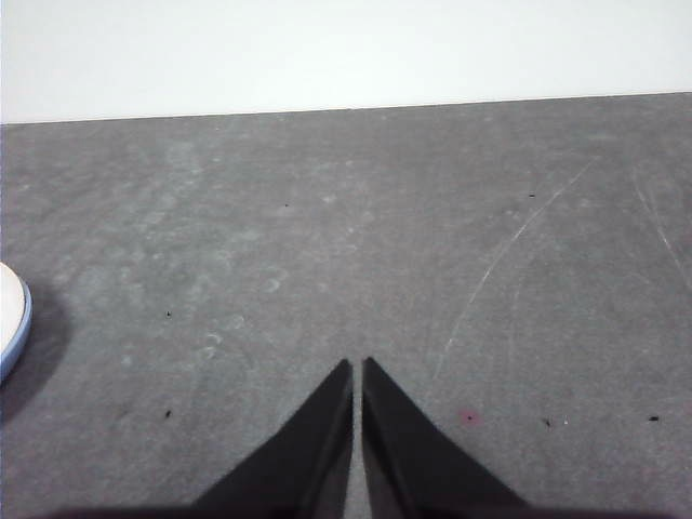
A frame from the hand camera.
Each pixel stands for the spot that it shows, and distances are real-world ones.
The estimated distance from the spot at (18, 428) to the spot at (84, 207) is 27.4 cm.
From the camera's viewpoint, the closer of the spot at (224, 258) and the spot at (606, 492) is the spot at (606, 492).
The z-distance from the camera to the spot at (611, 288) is 33.2 cm.
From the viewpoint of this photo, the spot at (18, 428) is 25.7 cm away.
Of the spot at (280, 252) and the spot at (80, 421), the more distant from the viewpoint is the spot at (280, 252).
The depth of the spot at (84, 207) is 47.7 cm.
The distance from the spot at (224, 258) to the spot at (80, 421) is 15.8 cm.
